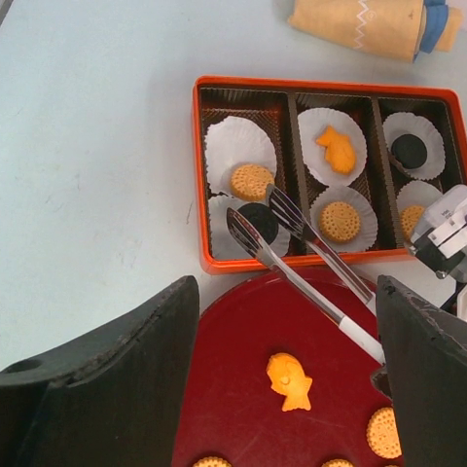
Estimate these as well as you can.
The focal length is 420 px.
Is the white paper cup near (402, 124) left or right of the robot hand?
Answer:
right
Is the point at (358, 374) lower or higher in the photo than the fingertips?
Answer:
lower
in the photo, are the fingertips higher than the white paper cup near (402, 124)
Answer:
no
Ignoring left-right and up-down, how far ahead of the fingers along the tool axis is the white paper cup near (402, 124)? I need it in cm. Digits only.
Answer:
36.7
